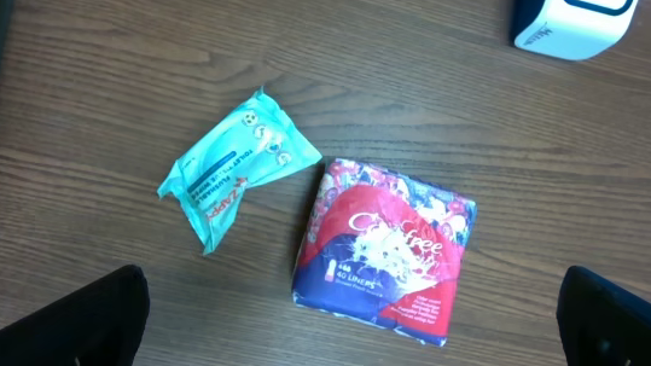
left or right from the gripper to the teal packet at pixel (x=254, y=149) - Left
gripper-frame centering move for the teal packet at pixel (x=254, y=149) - 7.6 centimetres left; 7.2 centimetres down
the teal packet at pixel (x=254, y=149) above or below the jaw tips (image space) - Above
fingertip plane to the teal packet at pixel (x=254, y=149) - 22.4 centimetres
